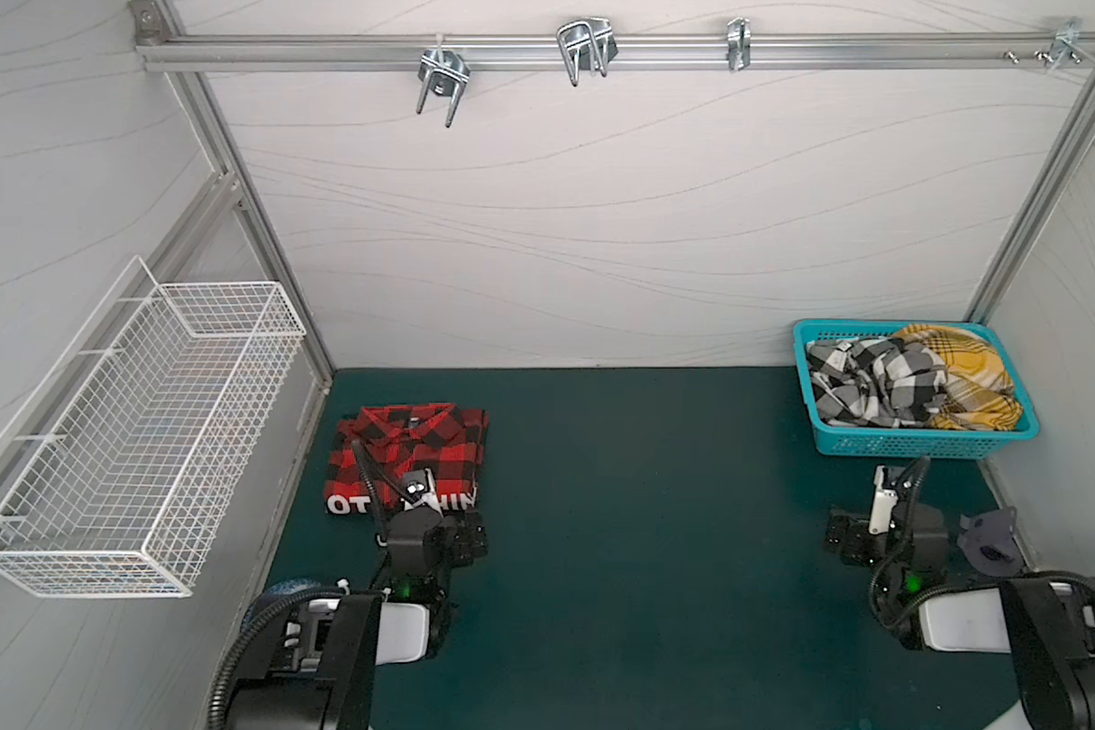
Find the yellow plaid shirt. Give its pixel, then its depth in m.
(980, 393), 1.069 m
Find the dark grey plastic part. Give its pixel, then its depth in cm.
(995, 525), 97.9 cm
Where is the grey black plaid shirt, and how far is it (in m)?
(890, 381), 1.091 m
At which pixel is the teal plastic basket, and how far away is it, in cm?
(925, 388), 104.4 cm
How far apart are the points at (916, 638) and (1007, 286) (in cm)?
70.6
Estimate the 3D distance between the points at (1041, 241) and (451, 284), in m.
0.961
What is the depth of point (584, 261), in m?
1.099
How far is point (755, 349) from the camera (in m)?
1.272
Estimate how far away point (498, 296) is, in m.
1.134
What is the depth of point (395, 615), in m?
0.620
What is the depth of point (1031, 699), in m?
0.509
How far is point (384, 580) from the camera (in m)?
0.750
